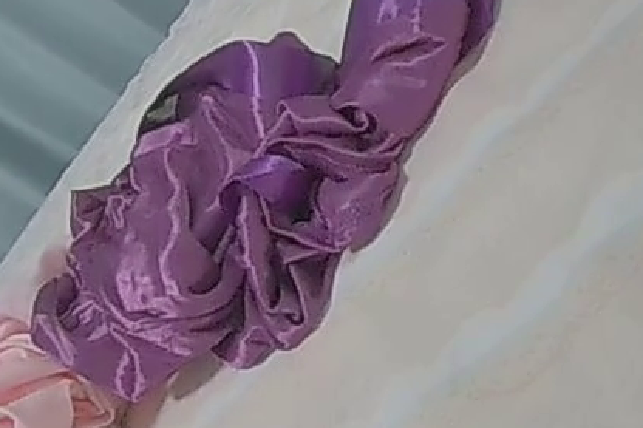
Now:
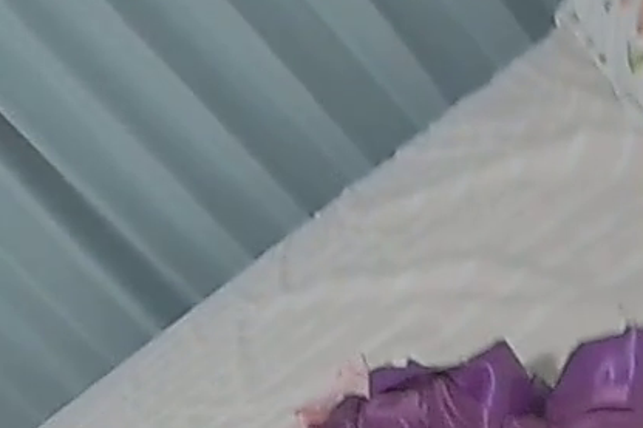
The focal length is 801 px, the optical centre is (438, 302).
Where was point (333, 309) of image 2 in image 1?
hidden
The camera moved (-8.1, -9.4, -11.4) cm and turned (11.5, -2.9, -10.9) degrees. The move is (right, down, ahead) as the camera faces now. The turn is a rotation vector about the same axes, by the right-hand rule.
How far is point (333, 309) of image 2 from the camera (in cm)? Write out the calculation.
In image 1: hidden, so can't triangulate
Depth by eye ≈ 95.1 cm
